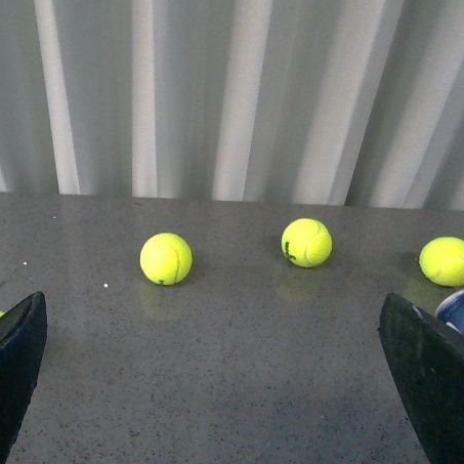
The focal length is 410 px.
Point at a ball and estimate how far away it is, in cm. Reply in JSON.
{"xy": [450, 263], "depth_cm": 53.1}
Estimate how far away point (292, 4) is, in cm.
58.4
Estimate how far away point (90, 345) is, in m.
0.444
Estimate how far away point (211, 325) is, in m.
0.481
